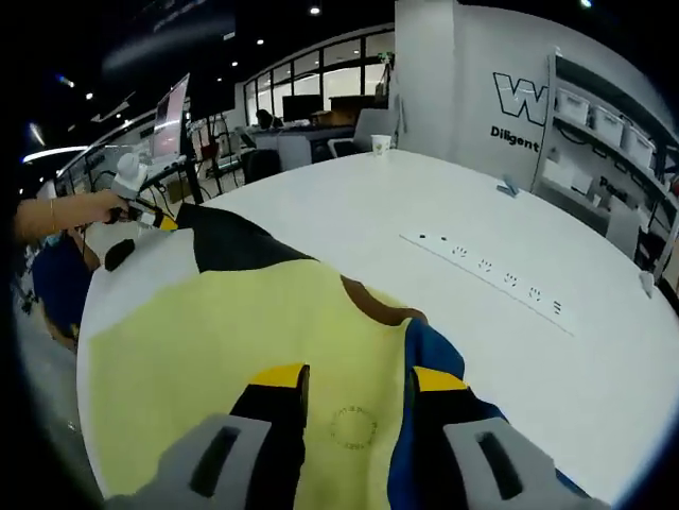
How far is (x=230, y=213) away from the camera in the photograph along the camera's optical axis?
0.370 metres

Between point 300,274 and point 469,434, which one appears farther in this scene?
point 300,274

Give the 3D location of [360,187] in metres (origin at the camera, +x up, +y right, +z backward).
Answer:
(0.176, 0.021, -0.491)

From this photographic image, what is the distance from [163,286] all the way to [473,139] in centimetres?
265.3

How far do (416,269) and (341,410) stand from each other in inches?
7.42

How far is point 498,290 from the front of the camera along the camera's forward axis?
0.239 meters

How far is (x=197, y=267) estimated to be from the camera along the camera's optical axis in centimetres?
27.6

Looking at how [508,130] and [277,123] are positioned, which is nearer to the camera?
[508,130]

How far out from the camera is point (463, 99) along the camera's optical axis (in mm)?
1660

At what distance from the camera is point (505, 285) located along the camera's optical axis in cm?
24.5

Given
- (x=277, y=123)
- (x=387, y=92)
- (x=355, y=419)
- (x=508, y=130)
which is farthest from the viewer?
(x=277, y=123)

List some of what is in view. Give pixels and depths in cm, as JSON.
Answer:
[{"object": "white power strip", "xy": [490, 279], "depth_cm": 25.3}]

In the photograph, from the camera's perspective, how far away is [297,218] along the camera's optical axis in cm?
37.7

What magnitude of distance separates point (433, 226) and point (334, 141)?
1932 millimetres

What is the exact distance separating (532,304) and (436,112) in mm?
2337

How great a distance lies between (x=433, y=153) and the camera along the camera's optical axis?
2062 millimetres

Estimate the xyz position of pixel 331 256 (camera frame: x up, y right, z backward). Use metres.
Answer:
(0.011, -0.025, -0.292)

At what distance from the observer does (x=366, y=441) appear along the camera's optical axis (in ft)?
0.398
